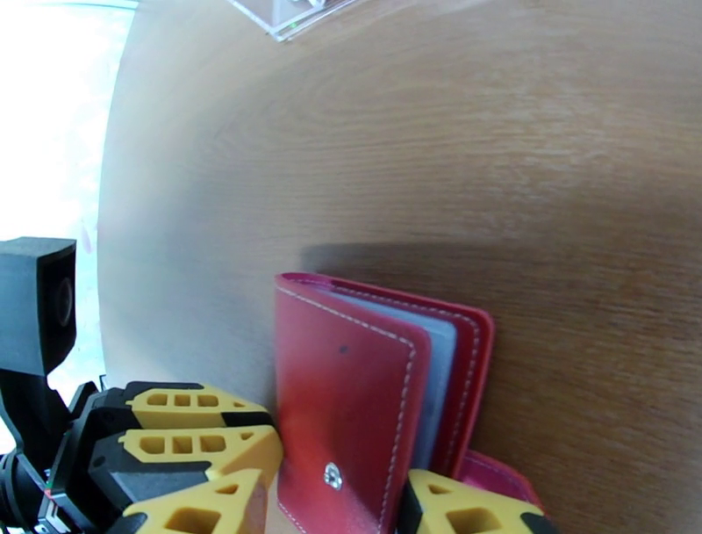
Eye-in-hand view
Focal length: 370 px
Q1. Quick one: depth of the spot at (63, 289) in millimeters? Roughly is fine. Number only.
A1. 104

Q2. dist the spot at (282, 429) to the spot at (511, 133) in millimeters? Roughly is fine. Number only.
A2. 127

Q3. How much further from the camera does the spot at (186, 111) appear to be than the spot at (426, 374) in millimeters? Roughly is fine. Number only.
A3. 135

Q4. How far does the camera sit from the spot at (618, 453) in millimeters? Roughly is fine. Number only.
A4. 68

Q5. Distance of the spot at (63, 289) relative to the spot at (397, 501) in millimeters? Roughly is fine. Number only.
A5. 129

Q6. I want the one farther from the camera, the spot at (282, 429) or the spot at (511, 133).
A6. spot at (282, 429)

